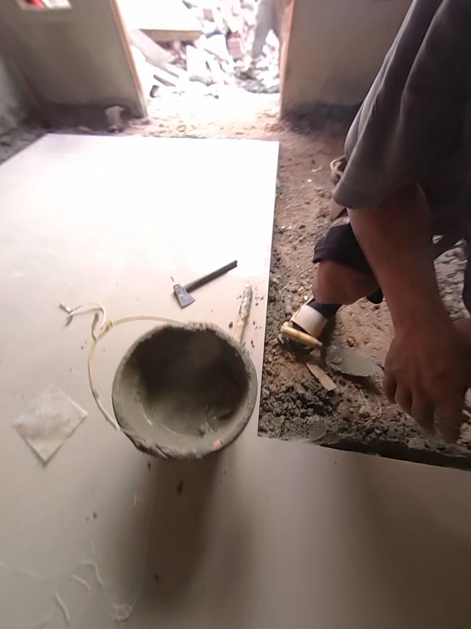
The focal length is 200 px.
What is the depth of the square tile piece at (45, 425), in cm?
54.0
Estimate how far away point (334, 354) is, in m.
0.608
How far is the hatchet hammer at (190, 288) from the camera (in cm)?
77.0
